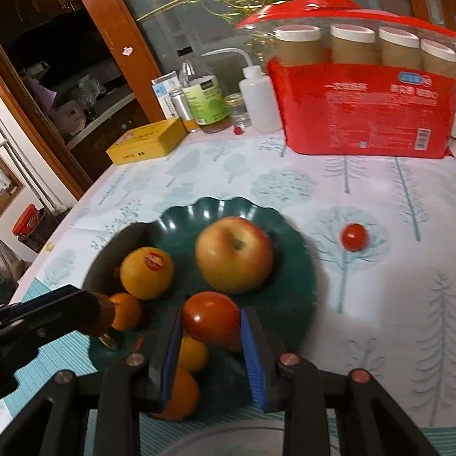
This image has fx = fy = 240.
Comparing closeness to the camera, which of these claims is accurate: the apple is nearer or the red tomato at (210,316) is nearer?
Answer: the red tomato is nearer
Viewing this photo the right way up, on which side of the apple does the small cherry tomato at (354,236) appear: left or right?
Answer: right
Moving a pointer leftward across the image, is the apple reached after the small cherry tomato at (354,236)?
Answer: yes
If the ratio of the length of the apple to the length of the small cherry tomato at (354,236) were reported as less than 1, would that be an error?
Answer: yes
Would a negative result for the width of the small cherry tomato at (354,236) minus the width of the apple indicate a calculation mistake?
Answer: no
Is the sign of range_to(the red tomato at (210,316)) minus range_to(the apple) negative or positive?
Answer: negative
